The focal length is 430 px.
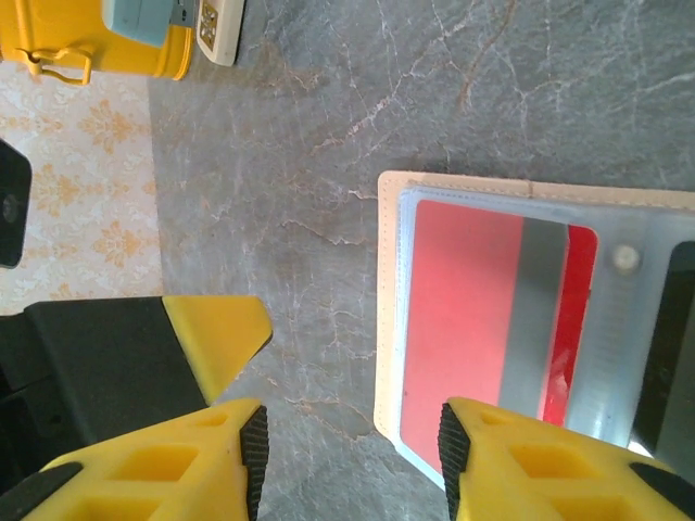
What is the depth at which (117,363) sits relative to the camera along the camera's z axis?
117 mm

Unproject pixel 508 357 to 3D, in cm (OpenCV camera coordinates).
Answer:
(4.1, 2.6, 10.9)

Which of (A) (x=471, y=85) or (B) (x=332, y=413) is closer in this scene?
(A) (x=471, y=85)

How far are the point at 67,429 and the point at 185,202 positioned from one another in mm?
285

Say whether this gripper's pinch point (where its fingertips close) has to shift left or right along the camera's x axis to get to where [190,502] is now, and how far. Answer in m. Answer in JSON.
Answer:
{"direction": "left", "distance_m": 0.021}

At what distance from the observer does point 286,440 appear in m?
0.262

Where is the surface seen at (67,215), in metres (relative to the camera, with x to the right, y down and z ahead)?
(-0.309, -0.045, 0.458)

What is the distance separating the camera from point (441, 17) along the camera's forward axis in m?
0.127

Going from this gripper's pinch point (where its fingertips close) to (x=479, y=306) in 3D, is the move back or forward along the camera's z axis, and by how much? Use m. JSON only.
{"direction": "forward", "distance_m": 0.022}

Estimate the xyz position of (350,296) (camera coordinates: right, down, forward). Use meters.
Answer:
(-0.001, 0.017, 0.185)

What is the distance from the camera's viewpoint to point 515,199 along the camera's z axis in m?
0.106

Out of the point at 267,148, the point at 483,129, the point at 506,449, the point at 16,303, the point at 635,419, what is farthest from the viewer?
the point at 16,303

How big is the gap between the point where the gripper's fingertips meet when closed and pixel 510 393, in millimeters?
44

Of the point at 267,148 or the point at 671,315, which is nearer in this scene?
the point at 671,315

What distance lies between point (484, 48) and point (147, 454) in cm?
12.4

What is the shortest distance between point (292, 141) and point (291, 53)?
40mm

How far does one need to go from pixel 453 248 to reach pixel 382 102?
0.211 ft

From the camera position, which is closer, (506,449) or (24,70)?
(506,449)

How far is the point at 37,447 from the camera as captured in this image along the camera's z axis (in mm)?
115

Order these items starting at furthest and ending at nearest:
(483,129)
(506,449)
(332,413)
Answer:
(332,413), (483,129), (506,449)

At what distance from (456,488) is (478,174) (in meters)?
0.083

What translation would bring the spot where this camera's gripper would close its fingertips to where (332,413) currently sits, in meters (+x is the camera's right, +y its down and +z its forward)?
(-0.010, 0.042, 0.117)

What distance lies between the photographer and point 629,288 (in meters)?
0.088

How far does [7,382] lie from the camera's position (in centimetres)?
11.2

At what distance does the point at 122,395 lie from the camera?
116 millimetres

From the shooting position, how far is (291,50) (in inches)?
7.80

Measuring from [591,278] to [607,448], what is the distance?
0.037 metres
